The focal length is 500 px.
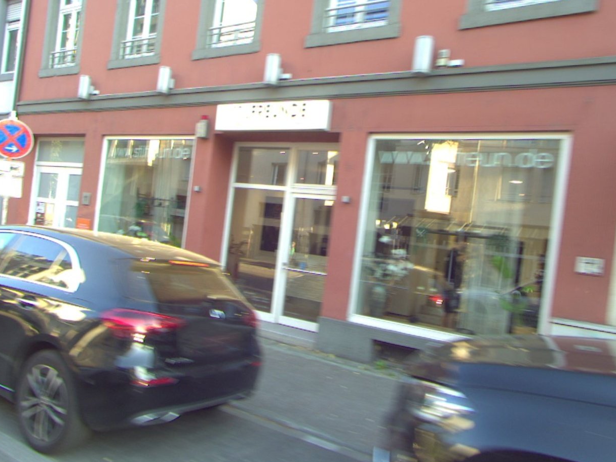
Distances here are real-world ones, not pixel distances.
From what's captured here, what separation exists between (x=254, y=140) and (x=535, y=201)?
20.3 feet

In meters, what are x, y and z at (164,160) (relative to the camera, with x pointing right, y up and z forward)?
(-2.85, 1.33, 9.90)

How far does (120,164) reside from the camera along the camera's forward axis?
10.3 m

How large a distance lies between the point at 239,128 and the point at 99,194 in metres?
3.78

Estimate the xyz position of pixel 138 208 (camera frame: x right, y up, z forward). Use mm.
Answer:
(-3369, 422, 9874)

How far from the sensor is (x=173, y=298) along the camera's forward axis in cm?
351

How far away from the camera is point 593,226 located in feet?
18.1

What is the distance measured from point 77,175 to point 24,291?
7914 millimetres

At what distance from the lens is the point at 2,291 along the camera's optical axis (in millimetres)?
3586

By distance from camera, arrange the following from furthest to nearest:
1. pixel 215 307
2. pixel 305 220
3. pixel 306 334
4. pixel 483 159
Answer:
pixel 305 220 > pixel 306 334 > pixel 483 159 > pixel 215 307

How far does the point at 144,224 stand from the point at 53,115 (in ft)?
9.69

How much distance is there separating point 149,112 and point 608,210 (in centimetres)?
746

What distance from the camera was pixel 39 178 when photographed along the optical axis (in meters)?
11.4

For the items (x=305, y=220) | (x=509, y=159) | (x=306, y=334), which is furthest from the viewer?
(x=305, y=220)

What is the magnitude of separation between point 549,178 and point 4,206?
1146cm

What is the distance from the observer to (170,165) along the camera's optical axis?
402 inches

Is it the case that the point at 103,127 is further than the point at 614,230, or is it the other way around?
the point at 103,127

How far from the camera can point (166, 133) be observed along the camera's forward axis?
8.90 meters

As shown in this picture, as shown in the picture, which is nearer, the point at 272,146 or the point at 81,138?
the point at 272,146

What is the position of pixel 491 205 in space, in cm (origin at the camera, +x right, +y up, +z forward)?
(251, 33, 696)

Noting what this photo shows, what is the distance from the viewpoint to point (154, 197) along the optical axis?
445 inches

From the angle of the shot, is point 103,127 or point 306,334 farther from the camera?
point 103,127

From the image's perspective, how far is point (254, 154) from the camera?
955 cm
